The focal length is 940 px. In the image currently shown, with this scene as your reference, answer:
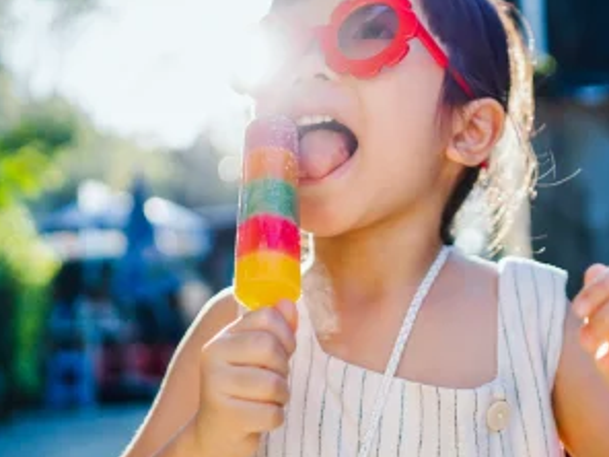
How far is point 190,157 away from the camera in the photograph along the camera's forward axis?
181ft

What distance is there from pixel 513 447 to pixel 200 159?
53959 millimetres

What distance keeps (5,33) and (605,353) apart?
23800 mm

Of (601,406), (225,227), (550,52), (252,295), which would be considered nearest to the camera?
(252,295)

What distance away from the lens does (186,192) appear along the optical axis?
54.2 metres

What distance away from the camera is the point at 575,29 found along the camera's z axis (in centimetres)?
707

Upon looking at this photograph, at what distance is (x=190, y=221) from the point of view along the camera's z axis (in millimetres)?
21897

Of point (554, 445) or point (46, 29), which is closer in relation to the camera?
point (554, 445)

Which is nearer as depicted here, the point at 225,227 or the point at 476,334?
the point at 476,334

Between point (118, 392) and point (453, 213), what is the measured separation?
12.5 meters

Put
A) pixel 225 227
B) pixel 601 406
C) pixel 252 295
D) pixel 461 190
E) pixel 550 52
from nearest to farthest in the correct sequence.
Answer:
pixel 252 295, pixel 601 406, pixel 461 190, pixel 550 52, pixel 225 227

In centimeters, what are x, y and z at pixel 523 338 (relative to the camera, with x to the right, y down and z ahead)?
(39, 19, 163)

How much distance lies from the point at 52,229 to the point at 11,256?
6.86m

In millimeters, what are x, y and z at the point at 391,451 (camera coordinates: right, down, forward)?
(143, 365, 1534)

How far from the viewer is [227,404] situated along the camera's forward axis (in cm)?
129

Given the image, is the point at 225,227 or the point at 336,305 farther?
the point at 225,227

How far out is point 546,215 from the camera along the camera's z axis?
254 inches

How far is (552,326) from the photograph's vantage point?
5.43ft

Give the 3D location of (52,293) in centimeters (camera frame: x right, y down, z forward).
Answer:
(-398, 102, 1526)

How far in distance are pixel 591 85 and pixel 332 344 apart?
220 inches

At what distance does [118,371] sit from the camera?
561 inches

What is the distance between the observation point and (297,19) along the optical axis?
1729mm

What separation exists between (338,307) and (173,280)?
13.9 metres
